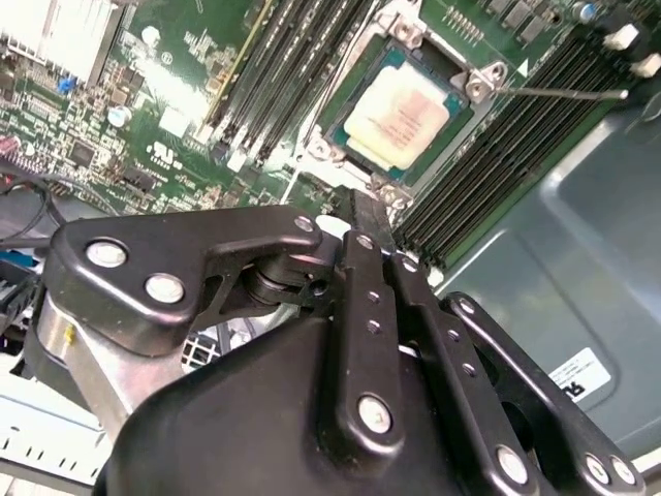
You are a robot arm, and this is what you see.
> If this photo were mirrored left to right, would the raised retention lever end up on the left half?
yes
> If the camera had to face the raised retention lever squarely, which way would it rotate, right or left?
right
